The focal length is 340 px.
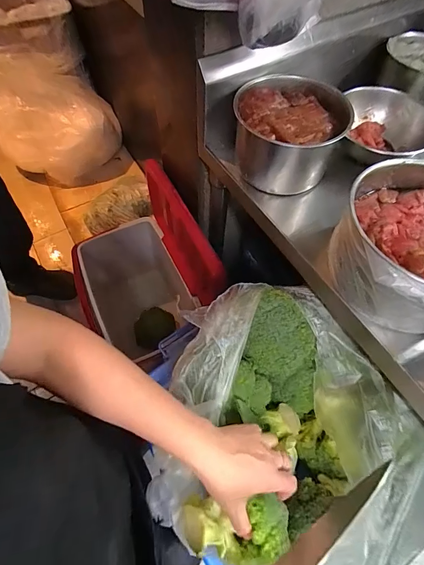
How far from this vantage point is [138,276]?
1.36 meters

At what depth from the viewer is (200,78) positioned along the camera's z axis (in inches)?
19.18

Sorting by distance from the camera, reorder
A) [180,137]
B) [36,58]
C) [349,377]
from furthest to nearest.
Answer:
[180,137] → [36,58] → [349,377]

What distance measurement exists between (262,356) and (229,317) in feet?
0.22

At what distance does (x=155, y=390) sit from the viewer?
14.86 inches

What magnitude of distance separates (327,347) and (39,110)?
1451 mm

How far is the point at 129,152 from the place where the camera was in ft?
5.69

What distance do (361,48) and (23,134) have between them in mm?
1372

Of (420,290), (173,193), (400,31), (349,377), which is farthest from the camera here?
(173,193)

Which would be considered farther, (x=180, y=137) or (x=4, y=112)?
(x=180, y=137)

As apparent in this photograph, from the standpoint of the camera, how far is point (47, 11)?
122.7 centimetres

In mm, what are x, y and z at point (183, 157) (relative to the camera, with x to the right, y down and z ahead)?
(-148, -653, 1688)

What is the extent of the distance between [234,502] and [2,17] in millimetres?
1747

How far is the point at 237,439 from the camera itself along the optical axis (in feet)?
1.31

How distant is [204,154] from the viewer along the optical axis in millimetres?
585

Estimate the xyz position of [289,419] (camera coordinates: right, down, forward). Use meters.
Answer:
(0.112, 0.195, 0.533)

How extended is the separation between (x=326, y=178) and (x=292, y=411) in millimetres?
425

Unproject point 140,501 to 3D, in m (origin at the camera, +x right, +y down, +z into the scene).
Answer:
(-0.078, 0.230, 0.398)

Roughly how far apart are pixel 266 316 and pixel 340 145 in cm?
34.0

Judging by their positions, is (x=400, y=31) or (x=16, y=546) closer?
(x=16, y=546)

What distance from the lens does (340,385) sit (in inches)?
19.65

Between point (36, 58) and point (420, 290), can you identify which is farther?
point (36, 58)

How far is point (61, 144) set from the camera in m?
1.33
